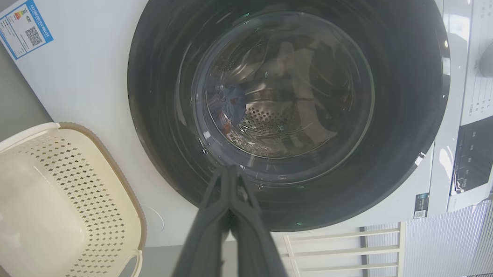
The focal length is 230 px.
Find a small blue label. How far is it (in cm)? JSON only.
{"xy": [23, 30], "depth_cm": 36.3}
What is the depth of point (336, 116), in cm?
38.5
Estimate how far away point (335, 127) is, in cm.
39.1
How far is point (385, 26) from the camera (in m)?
0.27
